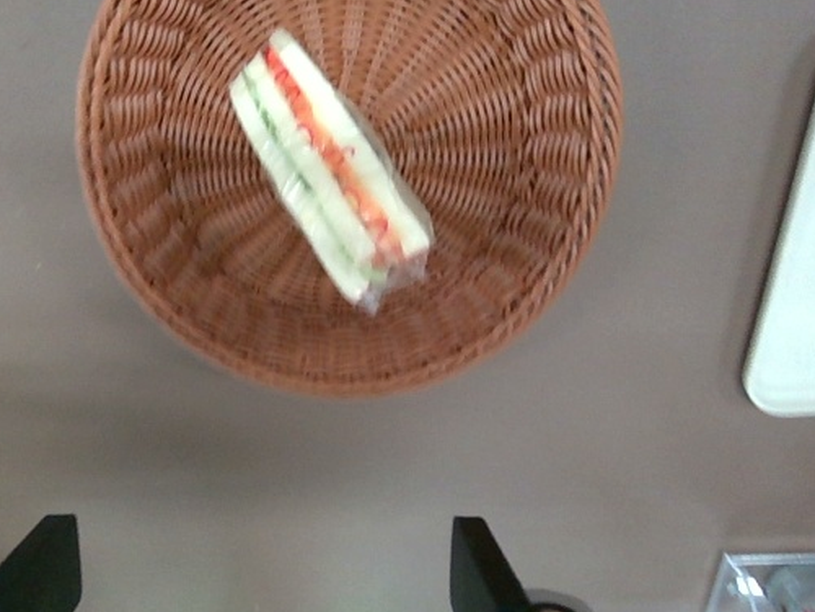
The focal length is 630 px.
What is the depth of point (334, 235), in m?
0.30
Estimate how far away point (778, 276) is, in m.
0.41
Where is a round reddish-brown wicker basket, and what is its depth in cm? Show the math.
Pixel: (463, 31)
Edge pixels: (80, 158), (616, 158)
Apparent size = 616 - 80 = 536 px
Actual size ~ 28.7 cm
Depth = focal length * actual size / apparent size = 630 * 28.7 / 536 = 33.7 cm
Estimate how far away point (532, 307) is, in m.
0.38
